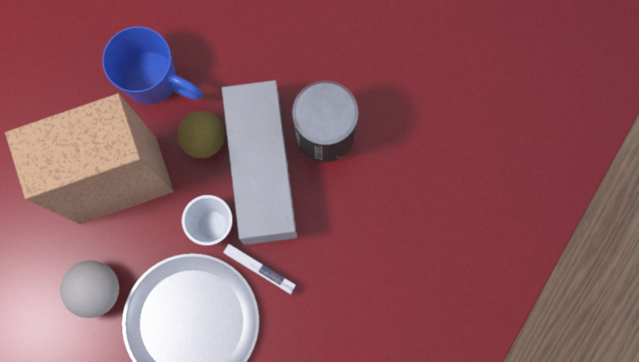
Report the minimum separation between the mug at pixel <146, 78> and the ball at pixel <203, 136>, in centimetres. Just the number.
1.4
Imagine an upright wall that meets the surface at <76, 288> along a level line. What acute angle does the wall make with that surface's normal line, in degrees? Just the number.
12
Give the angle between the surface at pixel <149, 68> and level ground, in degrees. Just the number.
0
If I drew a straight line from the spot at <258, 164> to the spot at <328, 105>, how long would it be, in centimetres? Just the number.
10.9
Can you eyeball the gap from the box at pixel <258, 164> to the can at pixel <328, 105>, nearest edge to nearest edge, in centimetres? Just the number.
1.4
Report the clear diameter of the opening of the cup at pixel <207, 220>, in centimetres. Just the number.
5.2
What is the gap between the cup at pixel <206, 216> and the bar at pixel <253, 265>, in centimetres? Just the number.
0.9
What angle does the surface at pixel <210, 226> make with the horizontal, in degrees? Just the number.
0
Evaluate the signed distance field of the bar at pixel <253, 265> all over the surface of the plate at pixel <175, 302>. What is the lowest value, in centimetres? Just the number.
0.9
